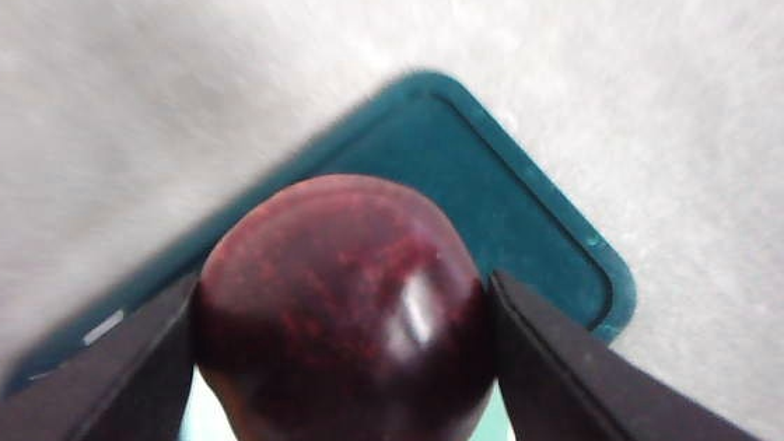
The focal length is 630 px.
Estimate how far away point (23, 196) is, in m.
0.302
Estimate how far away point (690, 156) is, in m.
0.343
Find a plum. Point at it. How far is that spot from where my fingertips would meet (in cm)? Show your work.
Where the fingertips would meet: pixel (351, 292), depth ≈ 12.3 cm
Plum: pixel (343, 342), depth ≈ 10.2 cm
Ahead = object depth − fingertip depth = 10.2 − 12.3 = -2.1 cm
Right of the fingertips ≈ -0.1 cm
Down from the fingertips ≈ 0.3 cm
Straight-line distance = √(ahead² + right² + down²) = √((-2.1)² + (-0.1)² + 0.3²) = 2.1 cm
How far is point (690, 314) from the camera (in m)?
0.316
